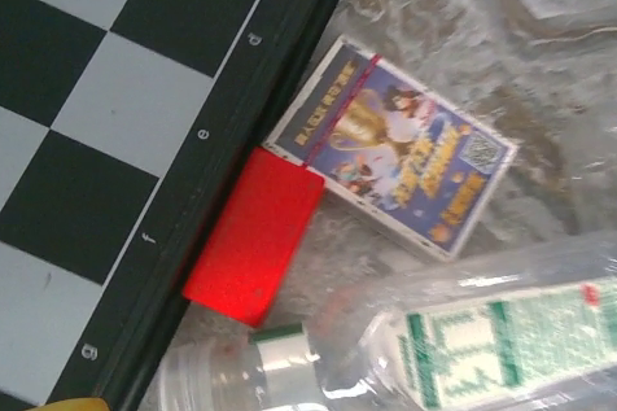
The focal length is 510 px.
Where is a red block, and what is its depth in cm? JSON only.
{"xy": [240, 270], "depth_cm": 17.9}
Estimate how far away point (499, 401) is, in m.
0.154
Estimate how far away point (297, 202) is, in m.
0.186
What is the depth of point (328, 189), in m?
0.201
